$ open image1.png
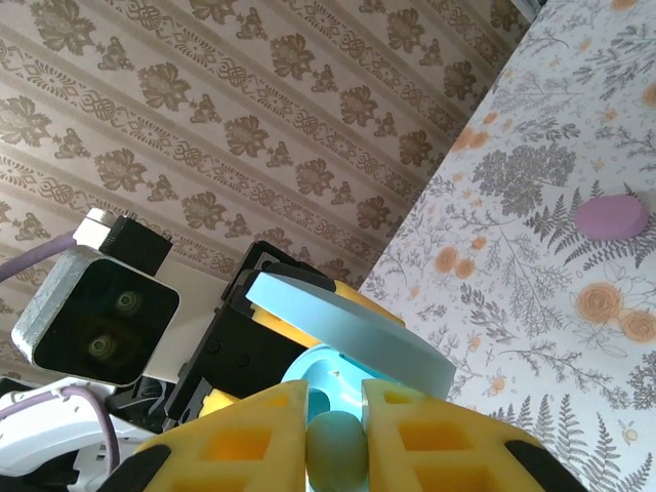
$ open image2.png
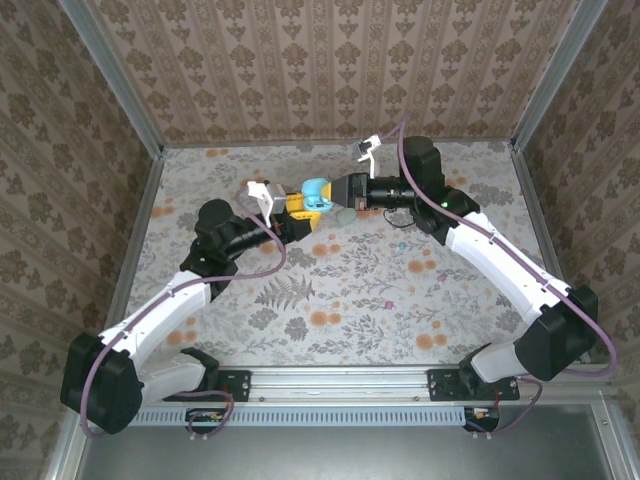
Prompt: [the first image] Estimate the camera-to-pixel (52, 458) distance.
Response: ~394 mm

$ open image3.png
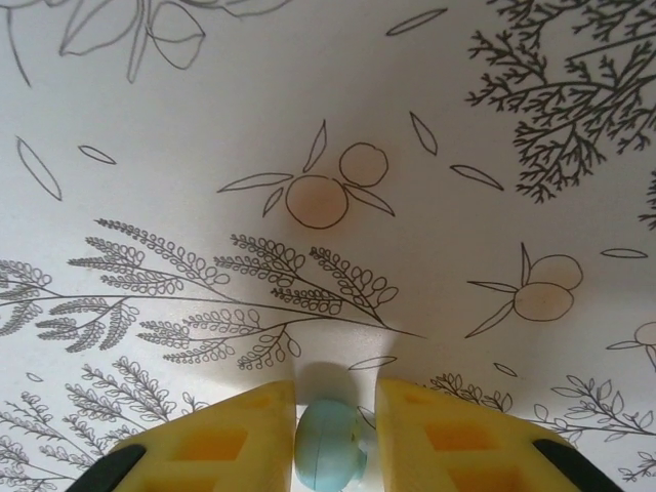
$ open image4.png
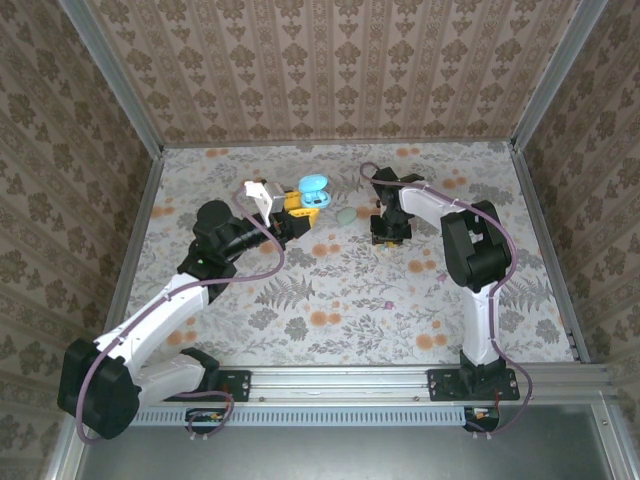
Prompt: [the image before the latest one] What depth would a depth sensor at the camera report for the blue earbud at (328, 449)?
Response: ~87 mm

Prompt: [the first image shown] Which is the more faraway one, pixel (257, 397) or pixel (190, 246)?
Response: pixel (190, 246)

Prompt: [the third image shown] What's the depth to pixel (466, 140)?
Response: ~67 mm

